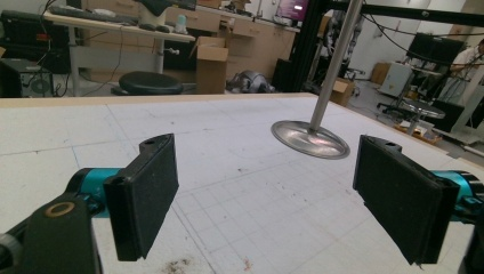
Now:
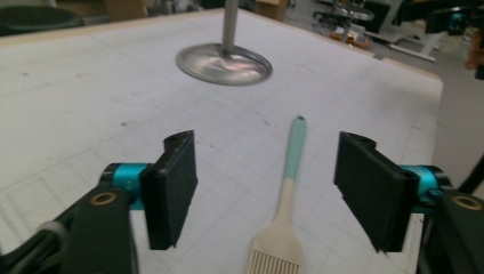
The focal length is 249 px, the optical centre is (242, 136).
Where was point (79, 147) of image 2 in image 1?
[212, 179]
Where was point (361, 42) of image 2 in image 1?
[429, 138]
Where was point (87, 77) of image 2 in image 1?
[211, 131]
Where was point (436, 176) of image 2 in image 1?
on the gripper
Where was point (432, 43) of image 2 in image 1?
out of view
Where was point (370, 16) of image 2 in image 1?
[440, 115]
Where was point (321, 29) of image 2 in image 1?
[384, 119]
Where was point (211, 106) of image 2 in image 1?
[302, 170]
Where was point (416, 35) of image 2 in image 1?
out of view
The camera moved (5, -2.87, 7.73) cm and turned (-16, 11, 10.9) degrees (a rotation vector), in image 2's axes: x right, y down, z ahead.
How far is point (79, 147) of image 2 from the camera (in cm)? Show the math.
Match in image 1: (212, 179)
Lens distortion: small
Corrected for the turn = (212, 179) rotated by (16, -11, -10.9) degrees = (165, 119)
Disparity in x = 165 - 79 = 86 px
Pixels from centre = 165 - 242 = -77 px
Depth = (focal length * move right - pixels from centre * move ahead) / disparity = (249 * 5 - (-77) * 7.73) / 86 = (1245 - (-595.21)) / 86 = 1840.21 / 86 = 21.4 cm
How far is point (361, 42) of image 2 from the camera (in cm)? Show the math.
Match in image 1: (429, 138)
Lens distortion: small
Corrected for the turn = (429, 138) rotated by (16, -11, -10.9) degrees = (361, 41)
Disparity in y = 41 - 42 = -1 px, too small to triangulate
Depth ≈ 253.1 cm
